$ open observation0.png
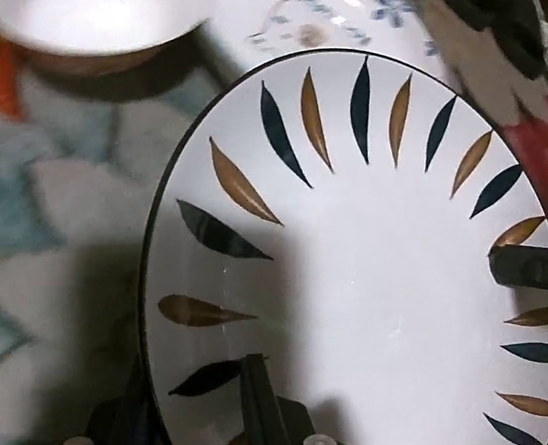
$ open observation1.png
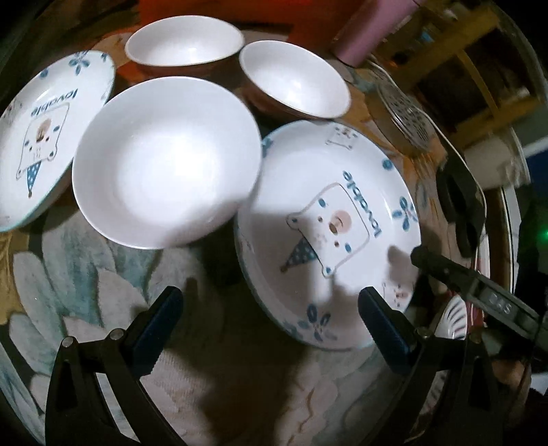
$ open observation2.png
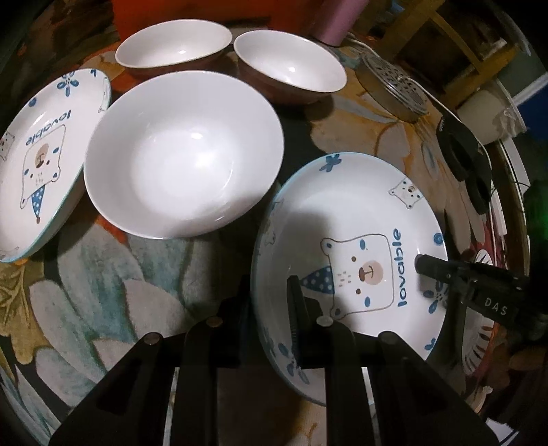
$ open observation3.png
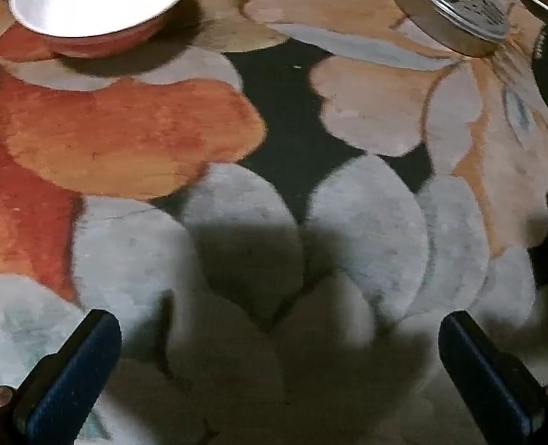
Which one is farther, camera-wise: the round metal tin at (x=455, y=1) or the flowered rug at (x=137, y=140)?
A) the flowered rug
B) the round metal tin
B) the round metal tin
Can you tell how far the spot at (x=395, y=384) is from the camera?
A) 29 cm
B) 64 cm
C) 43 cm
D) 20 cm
D) 20 cm
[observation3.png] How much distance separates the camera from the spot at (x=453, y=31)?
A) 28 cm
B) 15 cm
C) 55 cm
A) 28 cm
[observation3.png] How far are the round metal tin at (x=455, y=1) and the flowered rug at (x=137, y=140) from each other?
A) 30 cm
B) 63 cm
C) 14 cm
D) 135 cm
A) 30 cm
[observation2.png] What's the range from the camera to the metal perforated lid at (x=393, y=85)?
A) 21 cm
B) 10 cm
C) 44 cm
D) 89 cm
A) 21 cm
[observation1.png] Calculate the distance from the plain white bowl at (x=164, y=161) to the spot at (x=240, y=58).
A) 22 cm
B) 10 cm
B) 10 cm
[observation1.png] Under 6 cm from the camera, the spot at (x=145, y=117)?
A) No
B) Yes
A) No
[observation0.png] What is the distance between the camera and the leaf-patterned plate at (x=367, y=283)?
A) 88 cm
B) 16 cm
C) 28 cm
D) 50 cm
B) 16 cm
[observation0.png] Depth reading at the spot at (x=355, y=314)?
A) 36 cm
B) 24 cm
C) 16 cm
C) 16 cm
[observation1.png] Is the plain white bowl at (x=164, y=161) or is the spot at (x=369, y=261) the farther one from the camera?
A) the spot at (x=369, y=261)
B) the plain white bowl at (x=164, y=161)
A) the spot at (x=369, y=261)
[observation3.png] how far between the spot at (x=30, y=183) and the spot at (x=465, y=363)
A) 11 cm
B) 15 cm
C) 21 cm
C) 21 cm
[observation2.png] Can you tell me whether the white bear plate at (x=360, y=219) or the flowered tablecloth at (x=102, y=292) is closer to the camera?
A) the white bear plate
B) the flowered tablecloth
B) the flowered tablecloth
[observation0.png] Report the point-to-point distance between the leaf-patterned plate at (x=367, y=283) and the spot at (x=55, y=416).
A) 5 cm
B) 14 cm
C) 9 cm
B) 14 cm
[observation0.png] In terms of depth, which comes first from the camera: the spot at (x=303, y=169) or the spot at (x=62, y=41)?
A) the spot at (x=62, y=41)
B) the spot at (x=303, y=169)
B) the spot at (x=303, y=169)
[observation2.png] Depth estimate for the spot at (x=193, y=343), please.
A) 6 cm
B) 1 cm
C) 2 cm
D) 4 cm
A) 6 cm
